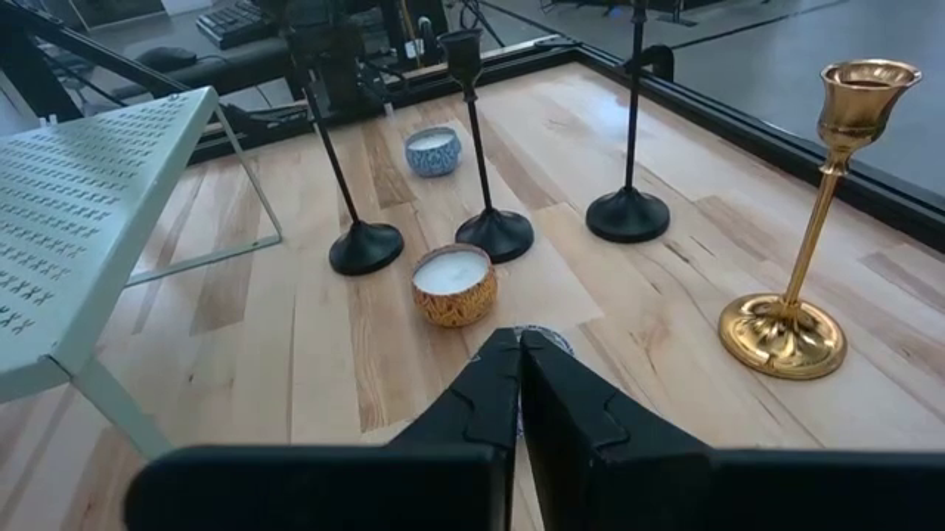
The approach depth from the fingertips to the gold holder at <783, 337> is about 14.5 cm.
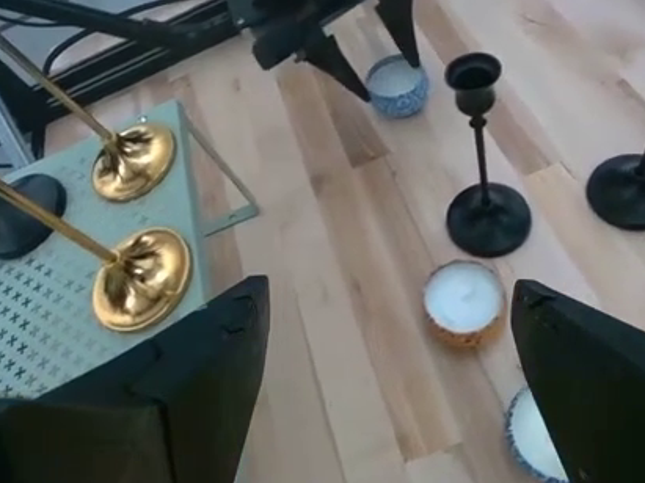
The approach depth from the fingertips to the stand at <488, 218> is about 28.8 cm.
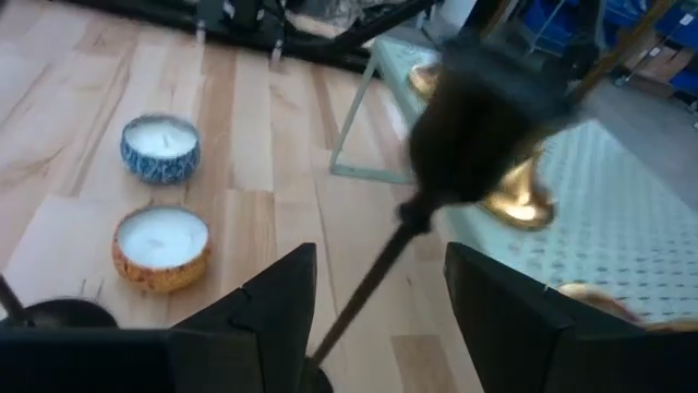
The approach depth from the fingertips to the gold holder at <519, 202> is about 7.8 cm.
